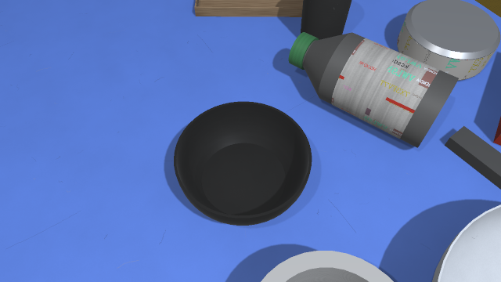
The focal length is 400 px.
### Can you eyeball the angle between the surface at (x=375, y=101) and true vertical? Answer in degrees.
24°.

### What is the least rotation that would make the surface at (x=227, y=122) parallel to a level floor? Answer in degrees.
68°.

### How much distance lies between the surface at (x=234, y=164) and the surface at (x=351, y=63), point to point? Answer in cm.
12 centimetres.

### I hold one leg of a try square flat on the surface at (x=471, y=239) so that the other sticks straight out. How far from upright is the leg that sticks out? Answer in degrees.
58°.

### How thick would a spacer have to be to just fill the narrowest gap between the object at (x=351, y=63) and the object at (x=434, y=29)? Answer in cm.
3 centimetres.

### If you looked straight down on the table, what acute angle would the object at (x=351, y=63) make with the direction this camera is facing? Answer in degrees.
54°.

